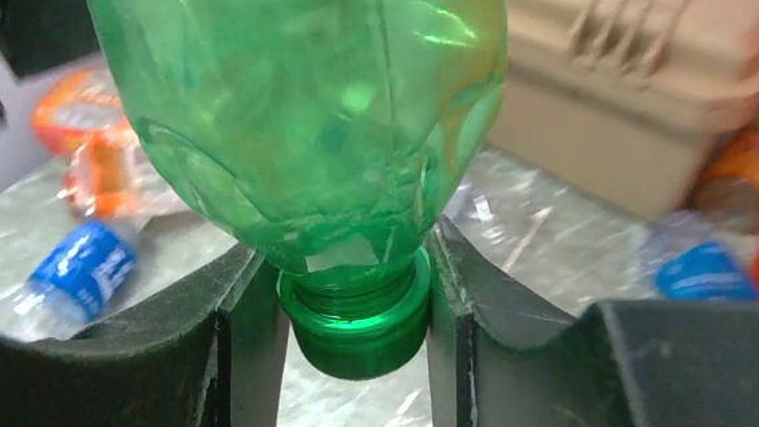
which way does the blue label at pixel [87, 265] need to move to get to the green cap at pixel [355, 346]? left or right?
right

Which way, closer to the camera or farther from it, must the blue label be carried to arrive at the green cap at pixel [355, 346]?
closer

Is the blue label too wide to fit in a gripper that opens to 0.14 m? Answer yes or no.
no

